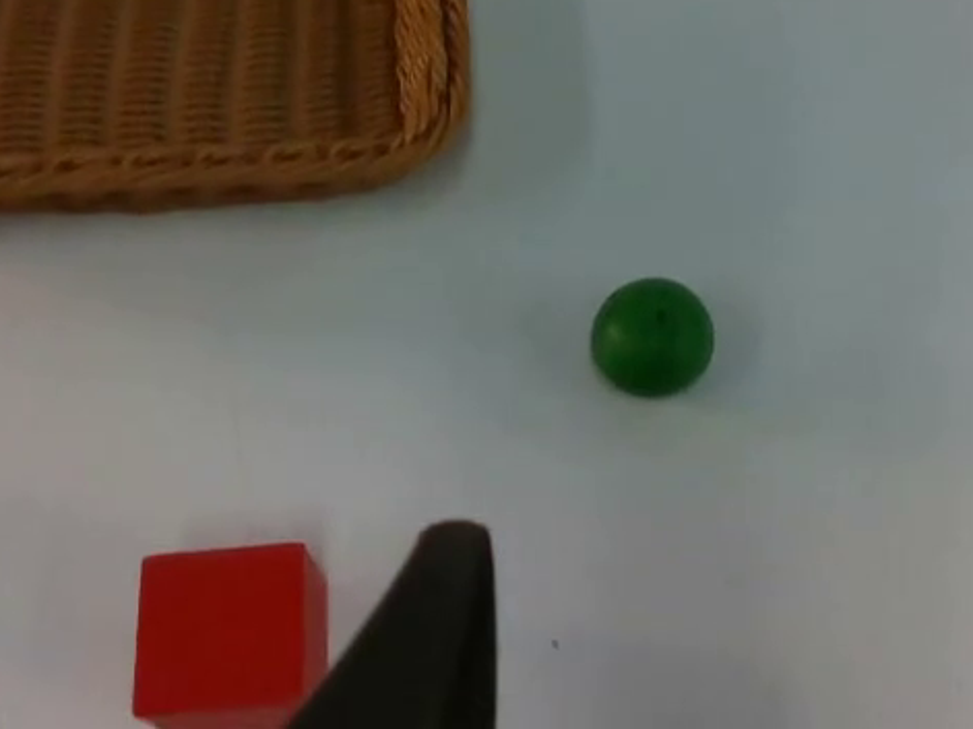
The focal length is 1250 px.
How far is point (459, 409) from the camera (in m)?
0.465
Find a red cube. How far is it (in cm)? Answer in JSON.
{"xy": [232, 620], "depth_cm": 37.7}
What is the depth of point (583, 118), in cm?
53.3
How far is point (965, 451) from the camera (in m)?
0.457
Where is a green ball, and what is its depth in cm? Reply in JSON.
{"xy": [649, 327], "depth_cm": 44.3}
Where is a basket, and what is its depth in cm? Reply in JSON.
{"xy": [168, 7], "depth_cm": 54.6}
